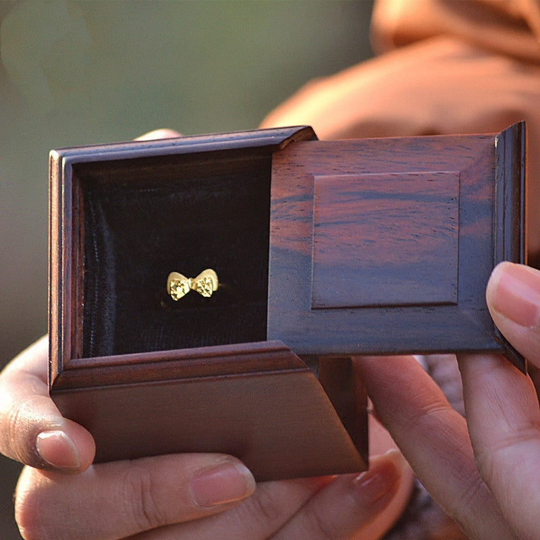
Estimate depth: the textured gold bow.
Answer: 22.3 cm
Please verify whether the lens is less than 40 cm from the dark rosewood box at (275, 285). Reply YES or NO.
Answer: YES
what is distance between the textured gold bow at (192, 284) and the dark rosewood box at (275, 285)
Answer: 3.1 cm
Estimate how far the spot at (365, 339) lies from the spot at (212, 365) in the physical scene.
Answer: 2.8 cm
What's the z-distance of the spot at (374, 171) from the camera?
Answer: 19.8 cm
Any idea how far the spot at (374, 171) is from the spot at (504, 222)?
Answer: 2.5 cm
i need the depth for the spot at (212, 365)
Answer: 19.4 cm
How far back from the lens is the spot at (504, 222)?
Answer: 19.0 cm
